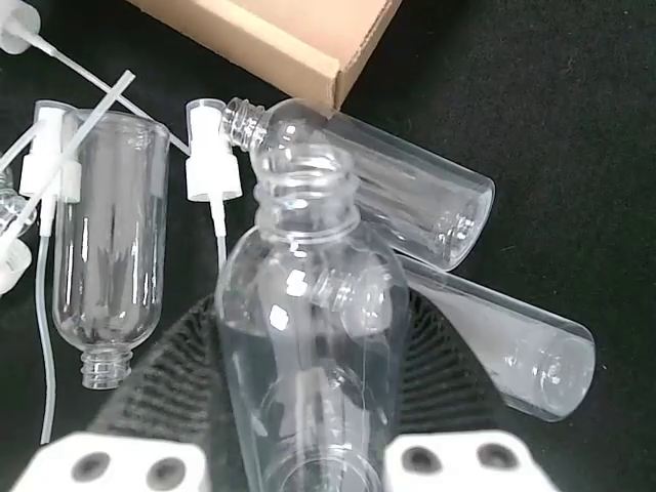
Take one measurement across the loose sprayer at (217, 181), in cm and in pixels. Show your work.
True size ≈ 2.2 cm
Opposite edges: (186, 186), (239, 179)
Size in pixels = √((239 - 186)² + (186 - 179)²) = 53 px
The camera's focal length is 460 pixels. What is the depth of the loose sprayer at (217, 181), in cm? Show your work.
Depth = focal length · true size / size in pixels = 460 · 2.2 / 53 = 19.1 cm
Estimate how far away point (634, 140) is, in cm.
20.4
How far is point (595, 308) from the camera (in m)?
0.204
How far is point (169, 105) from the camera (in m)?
0.210
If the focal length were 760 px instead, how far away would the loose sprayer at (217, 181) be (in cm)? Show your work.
Depth = focal length · true size / size in pixels = 760 · 2.2 / 53 = 31.5 cm
